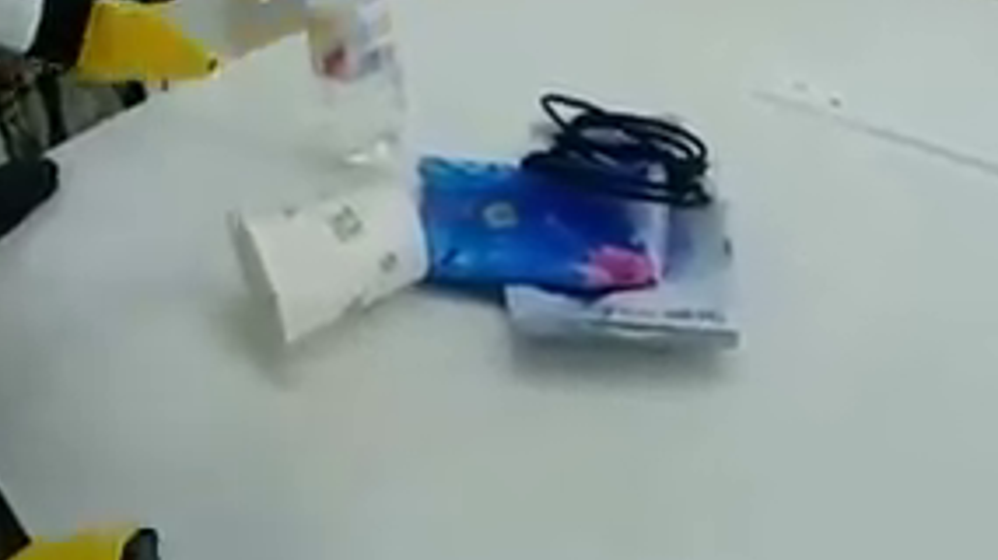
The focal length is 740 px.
I'm about to grab the white paper cup at pixel (320, 260). How wide is it? In centimetres, please. Format: JSON
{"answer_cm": 5.4}
Estimate the true distance between the blue packet at pixel (509, 225) and the bottle at pixel (344, 15). In centimetres, please. Format: JSON
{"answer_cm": 17.1}
Which one is less deep in the scene, the white paper cup at pixel (320, 260) or the bottle at pixel (344, 15)? Format: JSON
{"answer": "white paper cup"}
